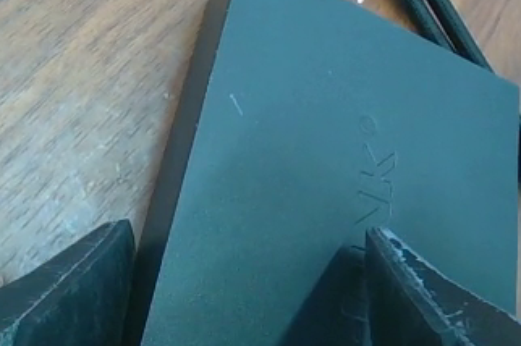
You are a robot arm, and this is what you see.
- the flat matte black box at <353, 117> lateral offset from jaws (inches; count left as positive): -1.1
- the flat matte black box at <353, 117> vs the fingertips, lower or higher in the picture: higher
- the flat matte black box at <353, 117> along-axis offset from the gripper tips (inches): 1.3
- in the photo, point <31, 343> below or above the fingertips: below
